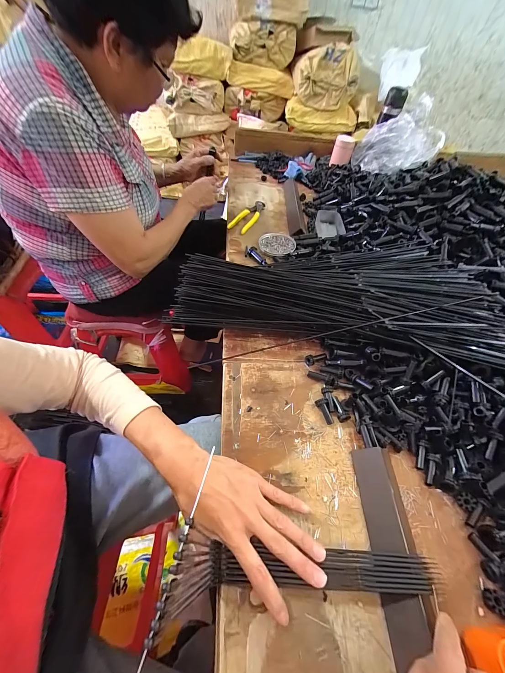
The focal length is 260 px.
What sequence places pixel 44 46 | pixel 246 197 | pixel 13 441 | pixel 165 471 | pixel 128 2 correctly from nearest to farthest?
pixel 13 441, pixel 165 471, pixel 128 2, pixel 44 46, pixel 246 197

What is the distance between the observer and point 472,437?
0.362 m

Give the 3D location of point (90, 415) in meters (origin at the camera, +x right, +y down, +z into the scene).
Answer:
(-0.234, 0.114, 0.373)

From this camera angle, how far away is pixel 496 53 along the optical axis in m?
1.696

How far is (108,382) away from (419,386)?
1.539 feet

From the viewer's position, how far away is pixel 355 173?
2.669 ft

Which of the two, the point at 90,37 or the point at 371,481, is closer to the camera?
the point at 371,481

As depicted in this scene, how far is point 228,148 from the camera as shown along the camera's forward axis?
194.0 cm

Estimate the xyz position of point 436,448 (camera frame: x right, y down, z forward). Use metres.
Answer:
(0.255, 0.155, 0.359)

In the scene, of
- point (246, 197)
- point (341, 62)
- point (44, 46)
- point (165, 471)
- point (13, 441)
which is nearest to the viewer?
point (13, 441)

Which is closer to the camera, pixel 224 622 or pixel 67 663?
pixel 224 622

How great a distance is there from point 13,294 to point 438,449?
1242 mm

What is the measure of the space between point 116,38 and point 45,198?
0.952 feet

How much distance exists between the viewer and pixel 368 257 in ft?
1.800

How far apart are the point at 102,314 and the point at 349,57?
1.996 m

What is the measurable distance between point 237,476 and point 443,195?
75.4 cm

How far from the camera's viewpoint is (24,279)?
0.914 meters

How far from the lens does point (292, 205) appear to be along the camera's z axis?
0.762 m

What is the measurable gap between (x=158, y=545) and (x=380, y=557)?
78.6cm

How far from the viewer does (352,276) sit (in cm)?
47.1

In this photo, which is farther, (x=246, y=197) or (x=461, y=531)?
(x=246, y=197)

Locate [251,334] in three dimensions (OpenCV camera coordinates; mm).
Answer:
(-2, -4, 470)

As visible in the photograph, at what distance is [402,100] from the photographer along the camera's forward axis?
30.76 inches
